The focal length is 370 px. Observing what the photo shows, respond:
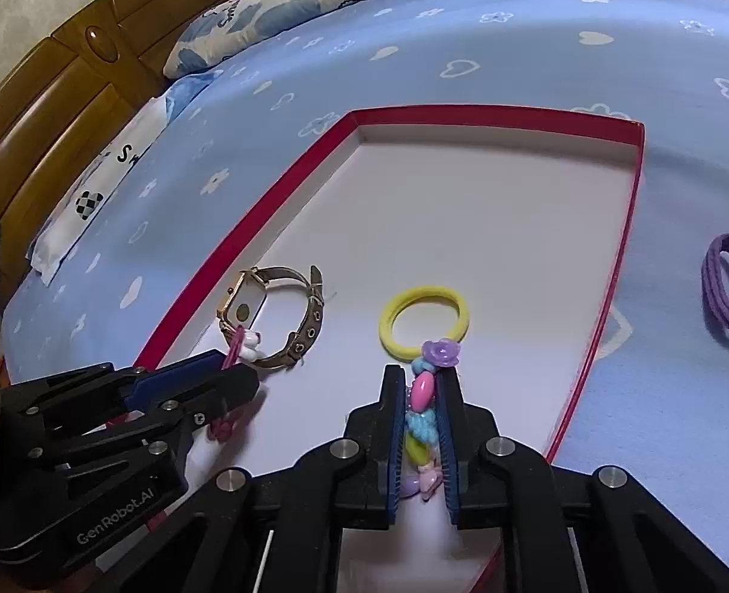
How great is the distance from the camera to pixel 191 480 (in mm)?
166

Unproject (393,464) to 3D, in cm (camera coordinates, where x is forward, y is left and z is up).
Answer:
(7.5, -0.5, -3.7)

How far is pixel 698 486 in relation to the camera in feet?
0.23

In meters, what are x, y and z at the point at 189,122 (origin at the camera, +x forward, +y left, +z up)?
(0.645, 0.373, 0.348)

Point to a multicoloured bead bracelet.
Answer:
(423, 410)

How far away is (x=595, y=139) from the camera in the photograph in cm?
15.7

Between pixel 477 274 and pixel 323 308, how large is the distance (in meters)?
0.08

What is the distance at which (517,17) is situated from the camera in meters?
0.31

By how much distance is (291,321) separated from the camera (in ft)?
0.65

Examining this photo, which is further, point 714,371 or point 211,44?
point 211,44

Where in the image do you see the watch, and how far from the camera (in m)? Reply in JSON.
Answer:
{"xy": [274, 317], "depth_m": 0.206}

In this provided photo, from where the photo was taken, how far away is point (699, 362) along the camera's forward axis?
3.69 inches

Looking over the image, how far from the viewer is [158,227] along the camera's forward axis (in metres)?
0.39

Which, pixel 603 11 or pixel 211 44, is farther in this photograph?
pixel 211 44

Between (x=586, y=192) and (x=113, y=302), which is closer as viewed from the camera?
(x=586, y=192)

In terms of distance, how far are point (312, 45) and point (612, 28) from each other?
0.52 m

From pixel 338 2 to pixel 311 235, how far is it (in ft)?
2.75

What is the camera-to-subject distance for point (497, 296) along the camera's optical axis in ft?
0.49

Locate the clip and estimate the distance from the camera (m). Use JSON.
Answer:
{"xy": [234, 353], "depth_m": 0.170}

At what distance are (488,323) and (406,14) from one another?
56.3 centimetres

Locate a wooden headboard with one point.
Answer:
(46, 109)
